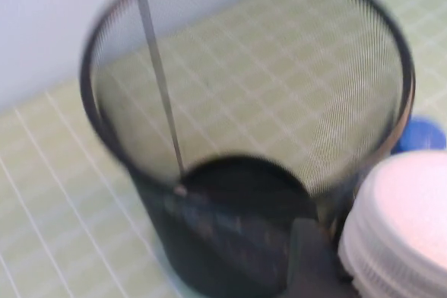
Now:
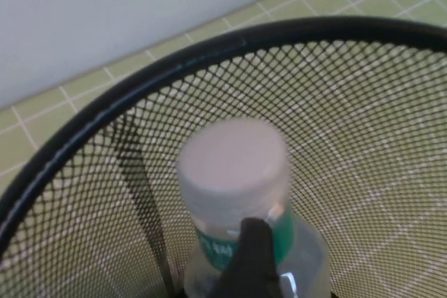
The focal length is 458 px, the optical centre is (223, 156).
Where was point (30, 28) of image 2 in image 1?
[88, 27]
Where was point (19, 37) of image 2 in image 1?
[81, 33]
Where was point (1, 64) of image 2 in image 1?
[71, 52]
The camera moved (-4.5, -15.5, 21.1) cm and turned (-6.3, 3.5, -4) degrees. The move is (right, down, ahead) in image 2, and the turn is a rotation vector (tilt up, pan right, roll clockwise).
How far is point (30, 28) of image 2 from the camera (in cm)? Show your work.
Match in image 1: (88, 27)
Lens distortion: small
Corrected for the turn = (88, 27) rotated by (6.3, -3.5, 4) degrees = (63, -43)
Parallax in y = -43 − 28 = -71 px
Pixels from centre = -43 − 156 = -199 px
Depth = (focal length × move down − pixels from centre × move ahead) ÷ parallax = (458 × (-15.5) − (-199) × 21.1) ÷ (-71) = (-7099 − (-4198.9)) ÷ (-71) = -2900.1 ÷ (-71) = 40.8 cm
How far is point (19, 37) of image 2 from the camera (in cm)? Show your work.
Match in image 1: (81, 33)
Lens distortion: small
Corrected for the turn = (81, 33) rotated by (6.3, -3.5, 4) degrees = (55, -38)
Parallax in y = -38 − 37 = -75 px
Pixels from centre = -38 − 156 = -194 px
Depth = (focal length × move down − pixels from centre × move ahead) ÷ parallax = (458 × (-15.5) − (-194) × 21.1) ÷ (-75) = (-7099 − (-4093.4)) ÷ (-75) = -3005.6 ÷ (-75) = 40.1 cm
